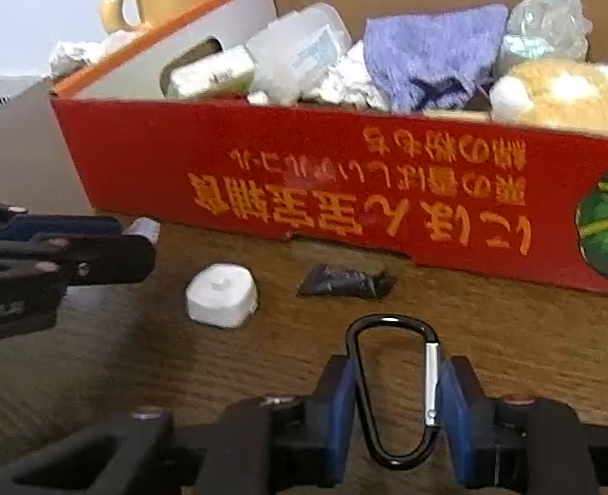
Could you estimate how far the spot at pixel (507, 36) is from the camera? No need to be exact. Roughly 333 millimeters.
Say which is more distant from the camera: the spot at pixel (496, 245) or the spot at pixel (132, 156). The spot at pixel (132, 156).
What's the range from the camera to the spot at pixel (540, 91)? No need to be exact. Roughly 240 millimeters.
Depth to the spot at pixel (211, 148), please. No need to be exact. Roughly 260 millimeters.
Tell me the distance between the camera and the spot at pixel (169, 193). No need to be exact. Roughly 296 millimeters.
What's the z-distance of the spot at pixel (330, 268) from the camera? No need to be exact. Roughly 252 millimeters.
The spot at pixel (496, 245) from the spot at pixel (540, 91), distance? No need to be exact. Roughly 73 millimeters.
